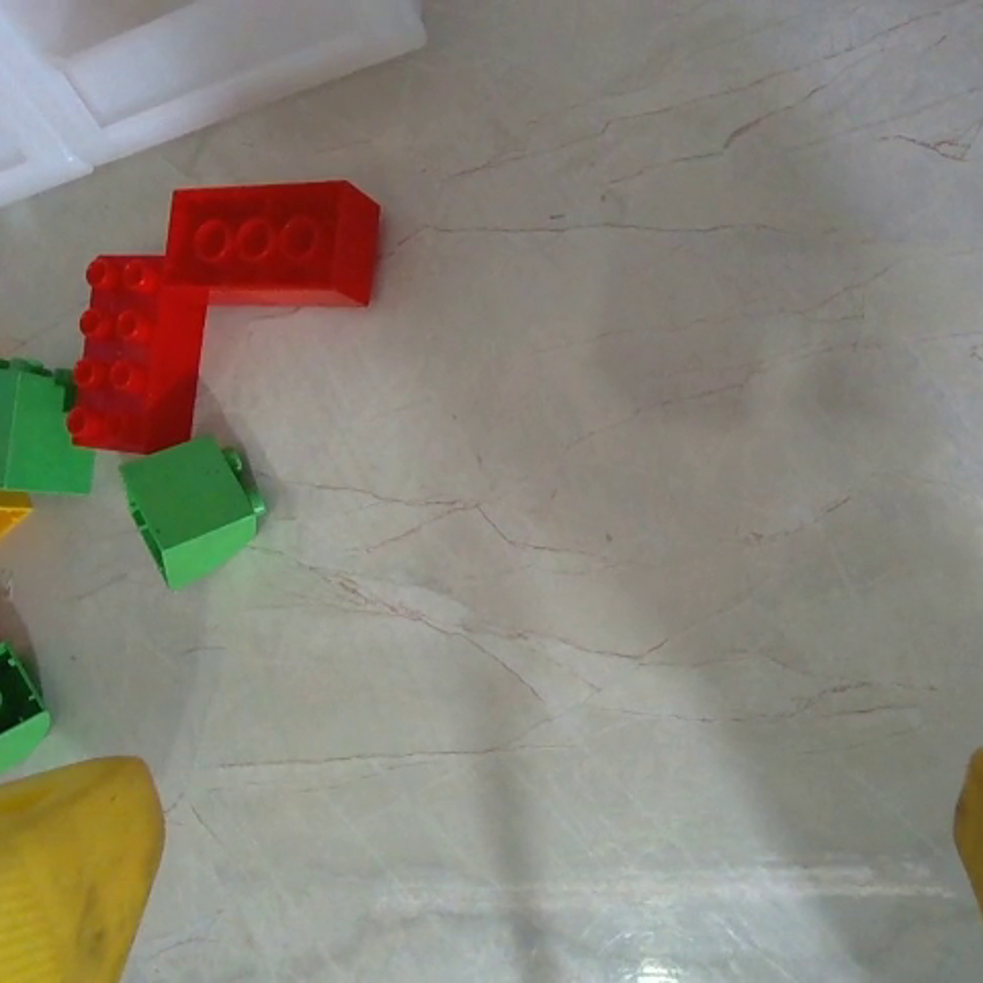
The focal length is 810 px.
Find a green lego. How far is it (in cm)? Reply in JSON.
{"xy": [9, 439], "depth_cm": 25.4}
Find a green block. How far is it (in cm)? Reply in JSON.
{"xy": [195, 500], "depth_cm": 23.9}
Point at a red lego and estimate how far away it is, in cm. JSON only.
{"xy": [259, 244], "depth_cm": 24.0}
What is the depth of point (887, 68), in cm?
20.0
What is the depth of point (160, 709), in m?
0.267
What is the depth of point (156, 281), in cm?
25.0
